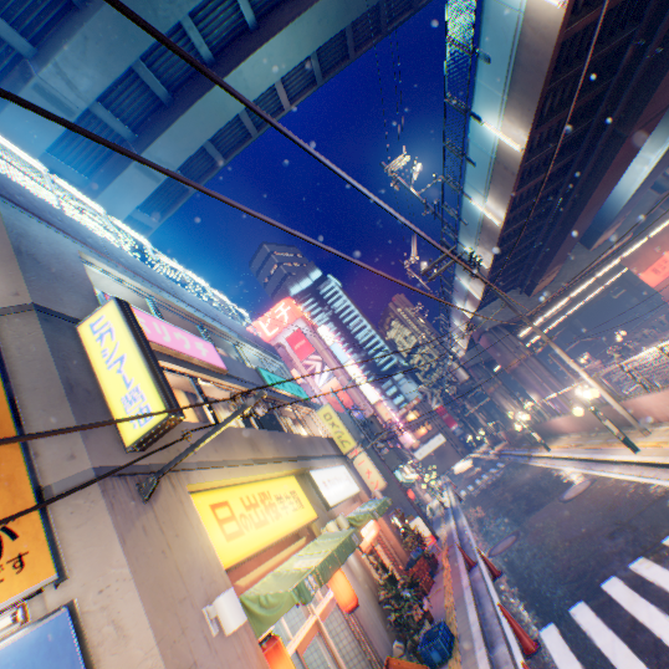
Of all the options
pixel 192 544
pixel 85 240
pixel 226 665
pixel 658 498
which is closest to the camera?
pixel 226 665

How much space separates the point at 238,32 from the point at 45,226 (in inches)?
683

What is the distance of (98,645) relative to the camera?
417 centimetres

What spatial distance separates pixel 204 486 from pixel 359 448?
68.8 feet

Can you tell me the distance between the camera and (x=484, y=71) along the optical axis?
498 inches

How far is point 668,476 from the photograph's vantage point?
10.7m

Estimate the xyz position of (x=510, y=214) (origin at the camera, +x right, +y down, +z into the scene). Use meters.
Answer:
(7.88, -5.48, 18.20)

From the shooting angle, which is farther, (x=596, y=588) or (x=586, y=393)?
(x=586, y=393)

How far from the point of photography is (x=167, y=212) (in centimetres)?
2551

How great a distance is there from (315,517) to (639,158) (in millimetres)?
23863

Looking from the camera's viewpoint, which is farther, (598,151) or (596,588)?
(598,151)

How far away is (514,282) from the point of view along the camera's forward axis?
29.6 meters

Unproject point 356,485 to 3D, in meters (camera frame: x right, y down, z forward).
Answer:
(0.88, 6.60, 18.05)

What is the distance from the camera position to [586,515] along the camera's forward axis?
12119 mm

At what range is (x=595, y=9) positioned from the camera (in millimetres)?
10065

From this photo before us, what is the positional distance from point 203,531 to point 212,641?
150 cm

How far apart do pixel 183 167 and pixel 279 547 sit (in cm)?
2230

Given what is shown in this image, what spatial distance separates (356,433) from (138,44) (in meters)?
27.4

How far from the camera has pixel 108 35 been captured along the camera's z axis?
15.0m

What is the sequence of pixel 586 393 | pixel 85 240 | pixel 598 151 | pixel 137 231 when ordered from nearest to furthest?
pixel 85 240, pixel 586 393, pixel 598 151, pixel 137 231

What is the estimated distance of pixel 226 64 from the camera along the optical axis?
63.9 ft

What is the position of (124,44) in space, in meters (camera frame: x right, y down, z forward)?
(-8.85, -12.24, 15.57)

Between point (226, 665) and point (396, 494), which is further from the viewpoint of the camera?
point (396, 494)
